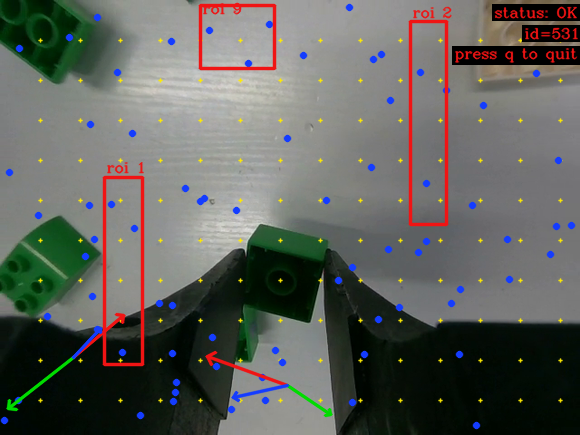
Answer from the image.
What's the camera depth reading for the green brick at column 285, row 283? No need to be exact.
15 centimeters
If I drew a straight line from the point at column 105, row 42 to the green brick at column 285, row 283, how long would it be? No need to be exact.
14 centimeters
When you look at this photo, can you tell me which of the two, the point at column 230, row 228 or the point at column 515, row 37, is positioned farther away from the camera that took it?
The point at column 230, row 228
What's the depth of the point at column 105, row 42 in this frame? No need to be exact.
17 centimeters
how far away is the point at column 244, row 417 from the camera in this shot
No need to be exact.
22 centimeters
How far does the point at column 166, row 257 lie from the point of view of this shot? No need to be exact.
20 centimeters
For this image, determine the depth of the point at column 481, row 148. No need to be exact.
17 centimeters
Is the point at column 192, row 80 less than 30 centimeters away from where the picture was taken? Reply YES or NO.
YES
